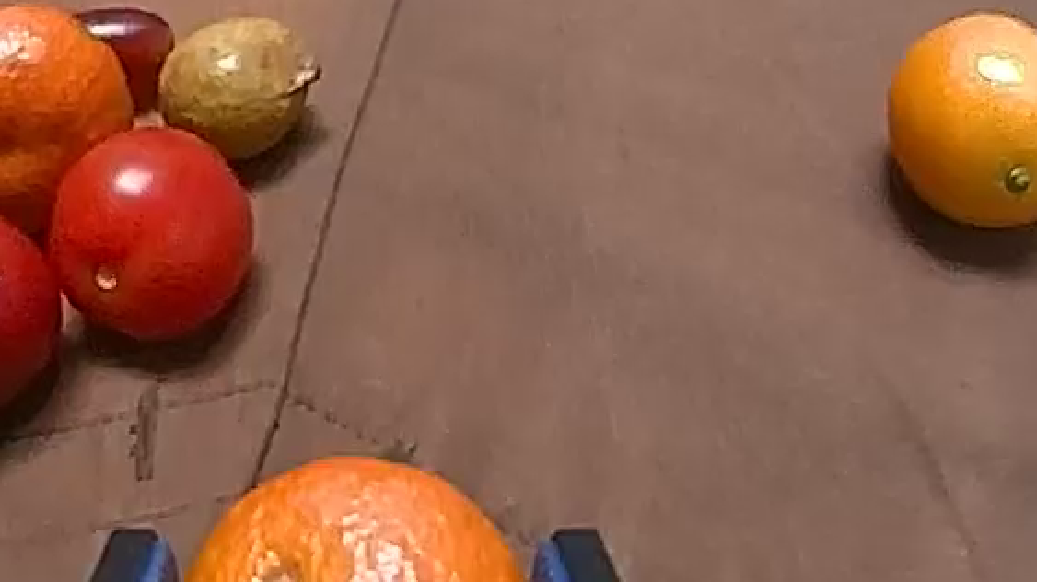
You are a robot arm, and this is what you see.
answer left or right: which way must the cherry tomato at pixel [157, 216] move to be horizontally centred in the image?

right

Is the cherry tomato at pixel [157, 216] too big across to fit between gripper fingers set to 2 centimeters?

yes

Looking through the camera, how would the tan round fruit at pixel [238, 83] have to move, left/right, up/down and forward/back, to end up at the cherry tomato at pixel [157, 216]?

left: 0.9 centimeters, down: 2.4 centimeters, back: 2.9 centimeters

